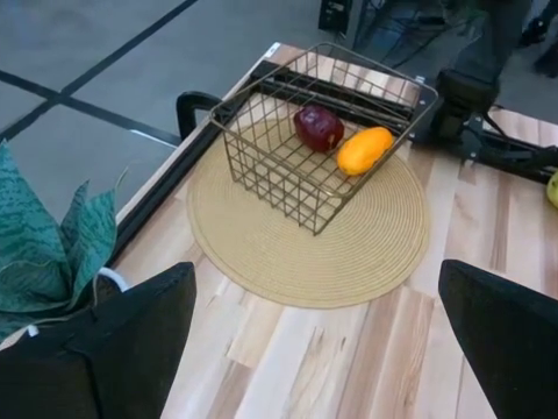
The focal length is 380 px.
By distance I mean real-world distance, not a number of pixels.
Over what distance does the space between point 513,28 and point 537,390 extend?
49.8 centimetres

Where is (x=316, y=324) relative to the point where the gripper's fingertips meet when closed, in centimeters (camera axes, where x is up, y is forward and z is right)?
(-12.0, 35.0, 3.5)

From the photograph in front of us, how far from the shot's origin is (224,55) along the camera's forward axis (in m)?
2.52

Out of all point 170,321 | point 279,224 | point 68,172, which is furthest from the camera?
point 68,172

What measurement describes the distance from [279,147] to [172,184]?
19.2 cm

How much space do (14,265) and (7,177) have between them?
74 mm

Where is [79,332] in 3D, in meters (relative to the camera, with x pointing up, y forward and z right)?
(-0.022, 0.066, -0.035)

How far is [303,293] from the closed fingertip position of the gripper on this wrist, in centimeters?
38.5

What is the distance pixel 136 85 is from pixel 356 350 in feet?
7.30

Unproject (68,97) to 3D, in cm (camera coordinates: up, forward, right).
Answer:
(63.4, 213.2, -119.2)

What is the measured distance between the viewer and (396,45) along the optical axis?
2574 mm

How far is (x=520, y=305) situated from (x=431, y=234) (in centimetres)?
51.5

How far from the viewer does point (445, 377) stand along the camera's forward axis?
42.8 centimetres

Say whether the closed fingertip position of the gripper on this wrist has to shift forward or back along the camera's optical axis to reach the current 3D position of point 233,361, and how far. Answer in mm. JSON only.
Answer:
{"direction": "forward", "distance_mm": 317}

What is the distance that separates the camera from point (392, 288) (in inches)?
19.51

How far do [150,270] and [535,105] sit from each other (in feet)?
8.34

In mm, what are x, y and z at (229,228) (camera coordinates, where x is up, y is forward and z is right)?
(-27, 539, -70)

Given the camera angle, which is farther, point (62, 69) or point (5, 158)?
point (62, 69)

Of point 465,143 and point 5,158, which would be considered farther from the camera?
point 465,143

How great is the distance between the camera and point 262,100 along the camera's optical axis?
737mm

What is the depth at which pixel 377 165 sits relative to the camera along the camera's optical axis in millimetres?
565

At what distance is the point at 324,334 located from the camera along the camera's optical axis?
0.45 m

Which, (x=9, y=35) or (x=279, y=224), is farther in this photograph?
(x=9, y=35)

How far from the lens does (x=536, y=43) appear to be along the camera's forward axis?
271.2 centimetres

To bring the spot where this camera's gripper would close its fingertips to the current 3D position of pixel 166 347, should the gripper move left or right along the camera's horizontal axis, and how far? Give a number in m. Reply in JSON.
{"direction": "left", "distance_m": 0.038}

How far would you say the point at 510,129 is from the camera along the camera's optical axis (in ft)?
2.37

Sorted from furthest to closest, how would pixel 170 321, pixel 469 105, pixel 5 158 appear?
pixel 469 105, pixel 5 158, pixel 170 321
